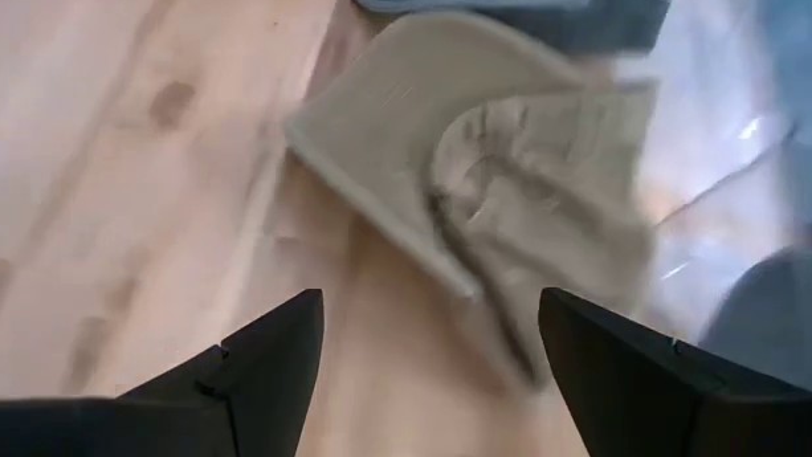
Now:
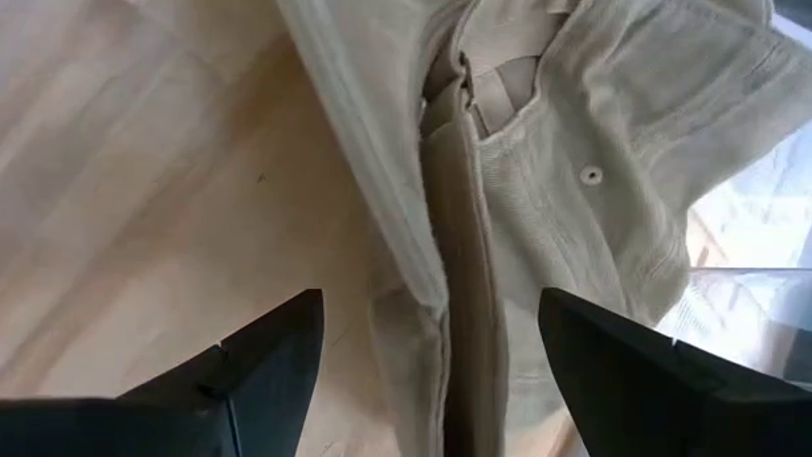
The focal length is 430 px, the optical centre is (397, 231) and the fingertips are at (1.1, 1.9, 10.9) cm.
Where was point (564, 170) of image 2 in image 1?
[531, 208]
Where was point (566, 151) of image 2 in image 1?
[526, 197]
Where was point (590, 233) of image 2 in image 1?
[568, 240]
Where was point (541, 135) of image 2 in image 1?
[506, 196]
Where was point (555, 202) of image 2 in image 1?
[533, 228]
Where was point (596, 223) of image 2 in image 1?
[569, 232]
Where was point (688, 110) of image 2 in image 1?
[579, 141]
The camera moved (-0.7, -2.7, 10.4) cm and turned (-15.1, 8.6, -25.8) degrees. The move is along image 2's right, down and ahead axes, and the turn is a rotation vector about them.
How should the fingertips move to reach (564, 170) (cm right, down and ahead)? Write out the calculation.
Match in image 1: (531, 208)
Lens distortion: small
Without the rotation = (531, 208) rotated by (15.1, -8.6, 25.8) degrees = (489, 144)
Shift in x = 489 - 564 = -75 px
Pixels from centre = 489 - 397 = 92 px
Depth = (focal length * move right - pixels from centre * move ahead) / shift = (430 * (-0.7) - 92 * 10.4) / (-75) = (-301 - 956.8) / (-75) = -1257.8 / (-75) = 16.8 cm
Right of the camera = (x - centre x) * depth / focal length = (564 - 397) * 16.8 / 430 = 6.5 cm
Down from the camera = (y - centre y) * depth / focal length = (170 - 231) * 16.8 / 430 = -2.4 cm
From the fingertips = (right, down, depth) - fingertips = (6.5, -2.4, 16.8) - (1.1, 1.9, 10.9) = (5.4, -4.3, 5.9) cm
Would the fingertips close on that exact spot? no
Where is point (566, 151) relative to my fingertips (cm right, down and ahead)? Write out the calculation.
Match in image 1: (526, 197)
Lens distortion: small
Without the rotation = (526, 197) rotated by (15.1, -8.6, 25.8) degrees = (491, 132)
Shift in x = 491 - 566 = -75 px
Pixels from centre = 491 - 397 = 94 px
Depth = (focal length * move right - pixels from centre * move ahead) / shift = (430 * (-0.7) - 94 * 10.4) / (-75) = (-301 - 977.6) / (-75) = -1278.6 / (-75) = 17.0 cm
Right of the camera = (x - centre x) * depth / focal length = (566 - 397) * 17.0 / 430 = 6.7 cm
Down from the camera = (y - centre y) * depth / focal length = (151 - 231) * 17.0 / 430 = -3.2 cm
From the fingertips = (right, down, depth) - fingertips = (6.7, -3.2, 17.0) - (1.1, 1.9, 10.9) = (5.6, -5.1, 6.1) cm
Would the fingertips close on that exact spot? no
